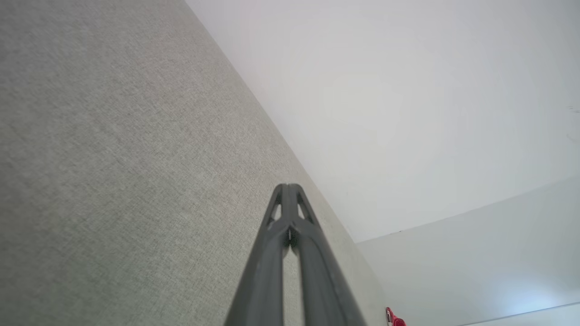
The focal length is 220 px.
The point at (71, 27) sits 15.3cm from the camera.
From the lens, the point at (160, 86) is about 20.4cm away.
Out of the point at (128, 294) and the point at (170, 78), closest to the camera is the point at (128, 294).
